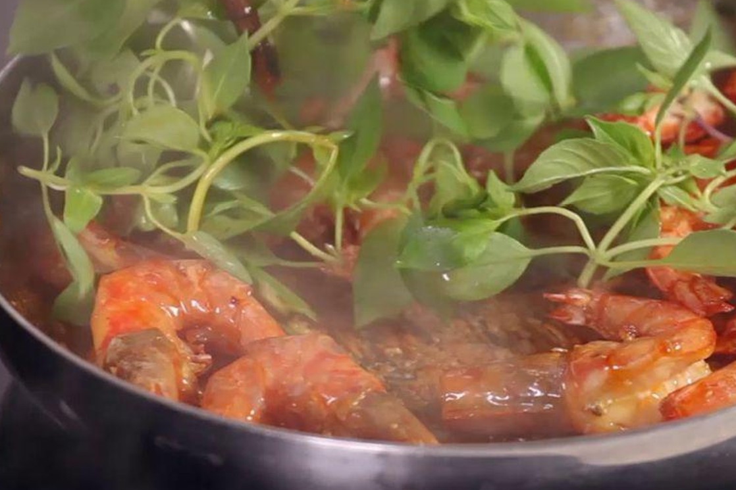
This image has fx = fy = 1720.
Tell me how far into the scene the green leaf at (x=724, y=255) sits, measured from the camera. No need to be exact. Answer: 521 mm
